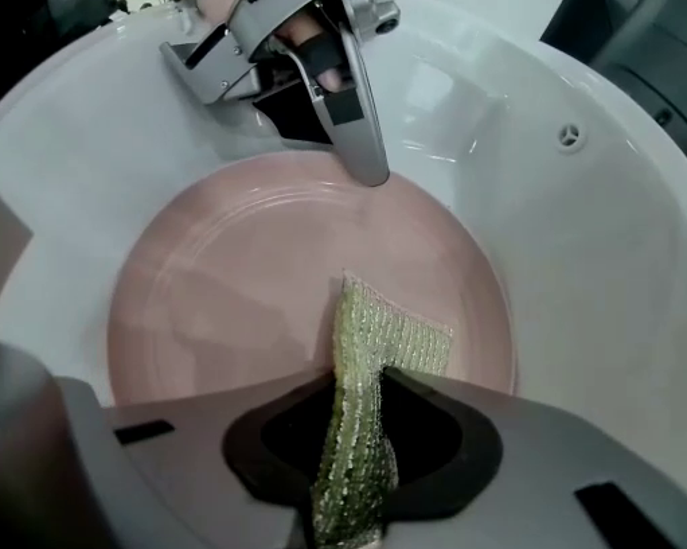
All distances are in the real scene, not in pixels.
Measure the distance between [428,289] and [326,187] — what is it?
0.369ft

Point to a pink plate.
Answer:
(273,284)

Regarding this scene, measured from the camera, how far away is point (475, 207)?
0.15 meters

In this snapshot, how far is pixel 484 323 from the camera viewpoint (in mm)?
122

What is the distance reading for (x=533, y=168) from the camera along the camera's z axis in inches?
3.85

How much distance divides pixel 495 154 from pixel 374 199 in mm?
124

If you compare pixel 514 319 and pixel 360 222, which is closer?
pixel 514 319

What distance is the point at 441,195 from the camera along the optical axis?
173 millimetres

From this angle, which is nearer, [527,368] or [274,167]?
[527,368]

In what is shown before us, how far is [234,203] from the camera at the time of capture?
0.13 m

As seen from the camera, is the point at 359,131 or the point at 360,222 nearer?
the point at 359,131

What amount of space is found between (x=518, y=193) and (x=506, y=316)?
9.5cm

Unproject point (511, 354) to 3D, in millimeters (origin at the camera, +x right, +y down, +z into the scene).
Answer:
(108, 54, 100)

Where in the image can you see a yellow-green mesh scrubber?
[362,378]

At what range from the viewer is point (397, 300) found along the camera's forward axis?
13.9 cm

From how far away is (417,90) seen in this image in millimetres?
142

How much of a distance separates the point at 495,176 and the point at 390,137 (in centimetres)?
11.4

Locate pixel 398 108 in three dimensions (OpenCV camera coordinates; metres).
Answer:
(0.050, -0.164, 0.158)

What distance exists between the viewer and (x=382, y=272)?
145mm
